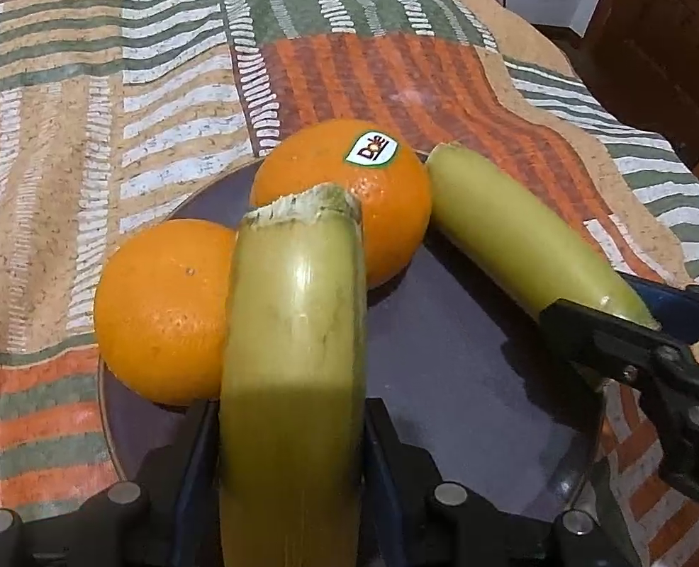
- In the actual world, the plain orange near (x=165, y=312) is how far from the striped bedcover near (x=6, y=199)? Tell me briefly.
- About 143 mm.
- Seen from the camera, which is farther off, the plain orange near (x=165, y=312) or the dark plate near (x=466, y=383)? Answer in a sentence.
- The dark plate sits farther back.
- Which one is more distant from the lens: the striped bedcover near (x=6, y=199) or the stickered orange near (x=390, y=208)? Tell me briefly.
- The striped bedcover, I'd say.
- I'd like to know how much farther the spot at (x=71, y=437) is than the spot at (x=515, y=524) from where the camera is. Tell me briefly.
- Looks like 57 mm.
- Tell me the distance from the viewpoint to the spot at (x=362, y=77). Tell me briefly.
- About 250 mm from the camera.
